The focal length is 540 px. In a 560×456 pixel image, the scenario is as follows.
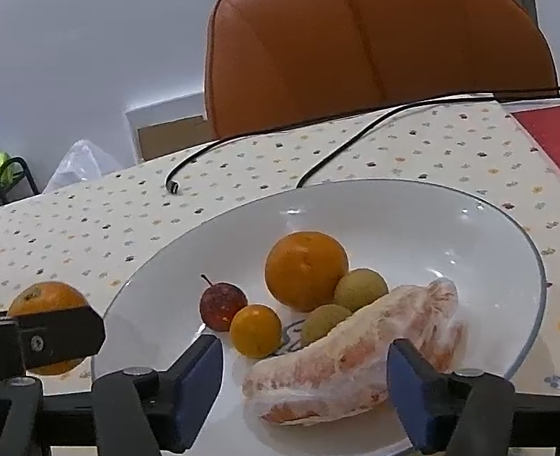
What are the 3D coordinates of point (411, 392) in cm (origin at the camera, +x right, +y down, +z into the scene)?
(2.7, 3.4, 10.6)

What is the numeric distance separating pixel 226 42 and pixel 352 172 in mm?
288

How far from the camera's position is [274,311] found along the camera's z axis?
0.286 meters

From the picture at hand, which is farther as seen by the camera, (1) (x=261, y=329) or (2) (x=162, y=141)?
(2) (x=162, y=141)

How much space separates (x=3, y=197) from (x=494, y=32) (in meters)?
1.731

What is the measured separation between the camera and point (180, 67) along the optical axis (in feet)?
5.611

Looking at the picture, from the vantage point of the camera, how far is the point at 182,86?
5.710 ft

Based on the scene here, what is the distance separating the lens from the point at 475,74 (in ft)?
2.218

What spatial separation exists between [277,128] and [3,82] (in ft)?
5.373

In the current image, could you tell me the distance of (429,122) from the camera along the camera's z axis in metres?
0.478

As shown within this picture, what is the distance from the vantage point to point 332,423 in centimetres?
20.1

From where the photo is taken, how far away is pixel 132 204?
490 mm

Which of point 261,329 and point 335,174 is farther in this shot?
point 335,174

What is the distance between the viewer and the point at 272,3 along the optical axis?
0.644m

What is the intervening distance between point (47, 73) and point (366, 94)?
1458mm

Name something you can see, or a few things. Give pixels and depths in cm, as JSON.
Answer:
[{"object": "longans", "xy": [360, 288], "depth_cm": 25.0}, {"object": "peeled pomelo segment", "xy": [360, 356], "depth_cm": 19.3}]

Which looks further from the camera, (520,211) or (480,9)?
(480,9)

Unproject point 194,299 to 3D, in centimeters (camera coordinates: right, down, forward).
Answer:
(-4.7, 3.9, 29.3)
